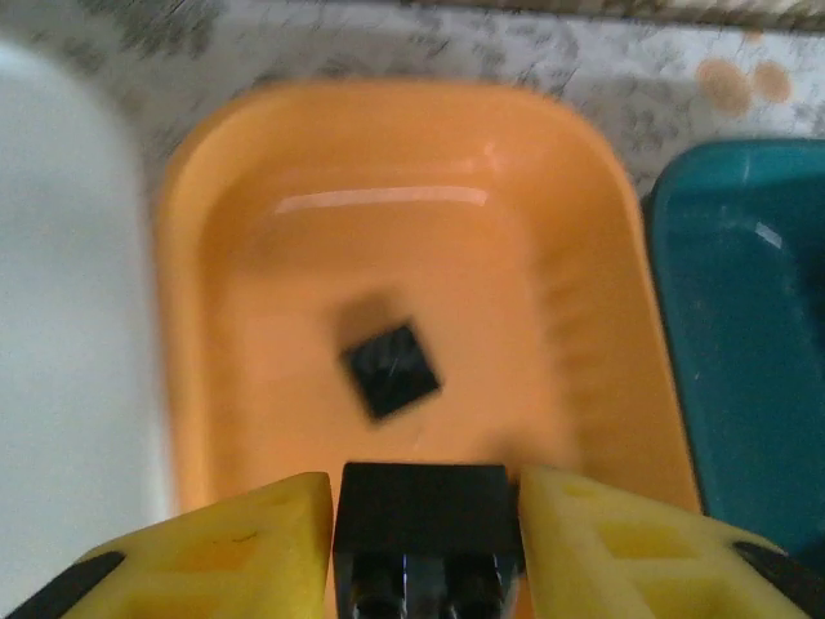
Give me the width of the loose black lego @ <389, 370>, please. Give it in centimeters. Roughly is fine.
That'd be about 3 centimeters.
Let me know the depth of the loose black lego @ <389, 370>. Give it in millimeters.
The loose black lego @ <389, 370> sits about 195 millimeters away.
